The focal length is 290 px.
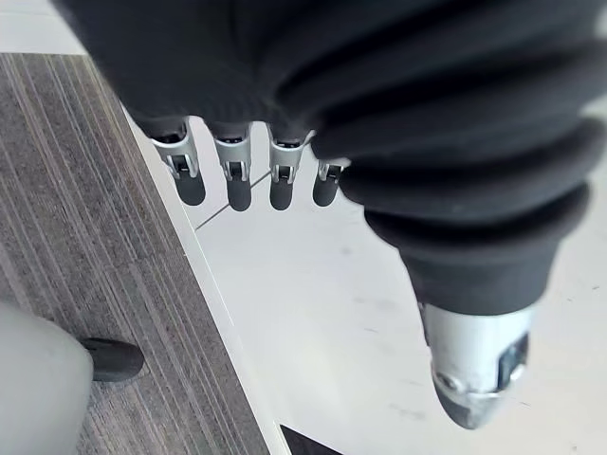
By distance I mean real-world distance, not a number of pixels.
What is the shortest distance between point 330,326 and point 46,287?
0.490 metres

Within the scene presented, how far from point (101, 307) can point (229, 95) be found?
24.24 inches

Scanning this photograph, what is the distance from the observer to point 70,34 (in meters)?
0.520

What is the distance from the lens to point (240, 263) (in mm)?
498

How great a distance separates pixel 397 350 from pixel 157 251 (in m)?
0.534

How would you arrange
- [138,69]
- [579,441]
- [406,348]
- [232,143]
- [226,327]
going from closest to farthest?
1. [138,69]
2. [232,143]
3. [579,441]
4. [406,348]
5. [226,327]

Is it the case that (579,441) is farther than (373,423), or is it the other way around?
(373,423)

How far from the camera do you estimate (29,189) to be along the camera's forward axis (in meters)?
0.499

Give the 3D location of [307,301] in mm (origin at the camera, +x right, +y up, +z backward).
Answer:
(-3, -94, -395)

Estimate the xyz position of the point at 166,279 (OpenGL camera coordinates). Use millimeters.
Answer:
(-308, -98, -618)

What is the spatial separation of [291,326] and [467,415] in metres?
0.374

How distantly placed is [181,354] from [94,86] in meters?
0.581

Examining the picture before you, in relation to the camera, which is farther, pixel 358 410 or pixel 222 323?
pixel 222 323

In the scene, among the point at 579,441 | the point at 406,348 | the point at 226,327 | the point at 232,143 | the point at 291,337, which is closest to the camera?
the point at 232,143

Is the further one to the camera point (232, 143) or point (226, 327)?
point (226, 327)

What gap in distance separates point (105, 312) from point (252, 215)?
0.362 meters

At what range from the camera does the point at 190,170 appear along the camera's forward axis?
13.6cm

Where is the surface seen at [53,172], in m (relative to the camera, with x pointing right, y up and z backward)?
(-0.468, 0.110, -0.525)

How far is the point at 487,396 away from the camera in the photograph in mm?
91

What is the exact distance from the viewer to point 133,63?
6.3cm

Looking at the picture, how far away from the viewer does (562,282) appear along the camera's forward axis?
167mm

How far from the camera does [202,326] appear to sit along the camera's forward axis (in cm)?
64.5

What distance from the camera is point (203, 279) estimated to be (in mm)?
627
